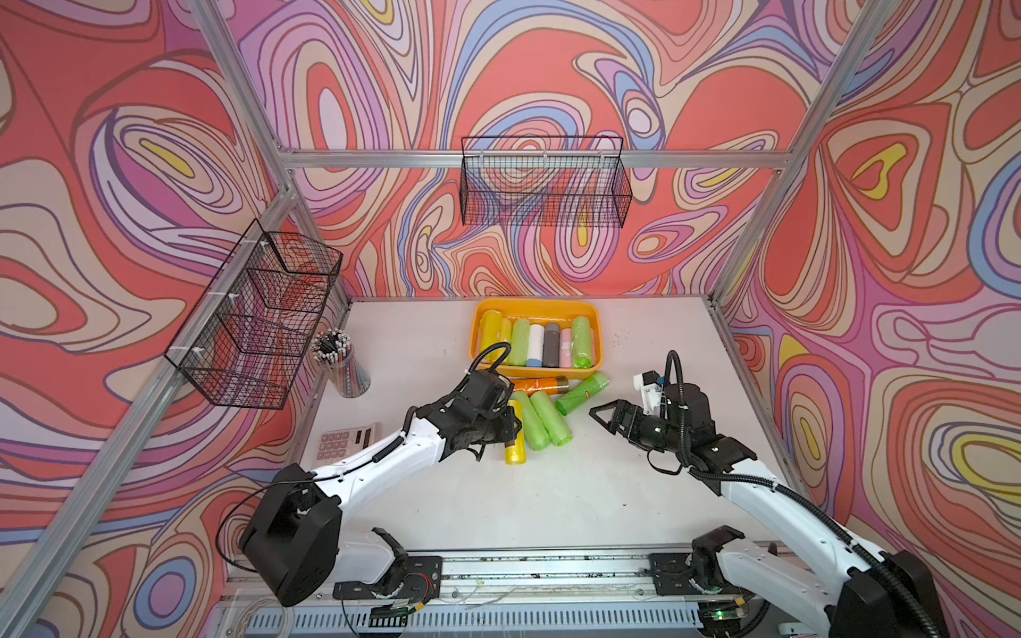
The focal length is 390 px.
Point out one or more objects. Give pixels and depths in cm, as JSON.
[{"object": "white blue trash bag roll", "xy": [535, 356], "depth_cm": 104.3}, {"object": "grey trash bag roll", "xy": [552, 333], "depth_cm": 108.7}, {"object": "pink trash bag roll", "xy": [565, 334], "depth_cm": 107.9}, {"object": "cup of pens", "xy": [334, 353], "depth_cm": 87.2}]
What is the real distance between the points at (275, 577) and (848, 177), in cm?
113.5
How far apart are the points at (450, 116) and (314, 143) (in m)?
0.320
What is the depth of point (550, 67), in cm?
79.7
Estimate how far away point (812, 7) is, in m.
0.719
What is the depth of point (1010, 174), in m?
0.520
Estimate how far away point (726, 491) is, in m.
0.571
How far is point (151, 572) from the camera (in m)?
0.593
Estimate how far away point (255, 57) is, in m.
0.760
